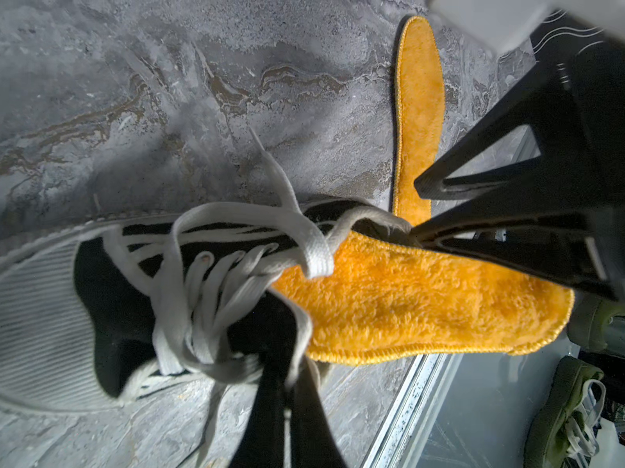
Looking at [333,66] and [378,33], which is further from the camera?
[378,33]

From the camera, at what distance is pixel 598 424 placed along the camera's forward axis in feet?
1.787

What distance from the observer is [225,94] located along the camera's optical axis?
17.2 cm

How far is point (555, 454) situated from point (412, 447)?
0.359 metres

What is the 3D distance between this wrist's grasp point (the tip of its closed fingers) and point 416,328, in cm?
10.0

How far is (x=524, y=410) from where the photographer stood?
1.649 ft

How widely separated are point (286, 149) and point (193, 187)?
76 millimetres

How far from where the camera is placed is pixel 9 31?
0.111 m

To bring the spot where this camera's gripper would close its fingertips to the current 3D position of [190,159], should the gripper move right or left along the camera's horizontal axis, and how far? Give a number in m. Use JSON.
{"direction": "left", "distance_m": 0.072}

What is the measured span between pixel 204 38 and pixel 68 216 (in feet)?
0.430

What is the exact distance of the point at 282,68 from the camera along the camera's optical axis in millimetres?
195

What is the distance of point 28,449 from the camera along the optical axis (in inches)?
5.21

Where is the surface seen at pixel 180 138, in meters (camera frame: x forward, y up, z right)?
(0.159, 0.058, -0.085)

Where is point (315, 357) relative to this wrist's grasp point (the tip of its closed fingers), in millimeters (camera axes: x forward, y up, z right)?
(52, -18, 9)

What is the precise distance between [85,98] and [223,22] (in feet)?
0.322

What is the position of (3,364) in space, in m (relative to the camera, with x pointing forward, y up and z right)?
(0.115, -0.058, -0.147)

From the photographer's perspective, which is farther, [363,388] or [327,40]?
[363,388]

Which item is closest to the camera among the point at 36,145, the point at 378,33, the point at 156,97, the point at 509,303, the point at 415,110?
the point at 36,145

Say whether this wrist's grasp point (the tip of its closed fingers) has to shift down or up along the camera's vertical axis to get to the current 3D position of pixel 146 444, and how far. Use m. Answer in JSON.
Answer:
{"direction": "down", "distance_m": 0.081}

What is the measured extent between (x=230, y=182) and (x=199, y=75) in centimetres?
6.7

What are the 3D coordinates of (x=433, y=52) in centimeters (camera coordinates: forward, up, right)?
(28.2, 18.2, 12.7)

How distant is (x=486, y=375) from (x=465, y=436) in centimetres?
8.4

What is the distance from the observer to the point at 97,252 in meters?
0.130

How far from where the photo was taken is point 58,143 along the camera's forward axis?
0.412 feet

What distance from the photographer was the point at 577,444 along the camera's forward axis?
0.505 m

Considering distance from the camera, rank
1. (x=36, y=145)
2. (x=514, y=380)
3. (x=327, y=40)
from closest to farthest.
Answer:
1. (x=36, y=145)
2. (x=327, y=40)
3. (x=514, y=380)

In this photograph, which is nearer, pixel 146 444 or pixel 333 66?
pixel 146 444
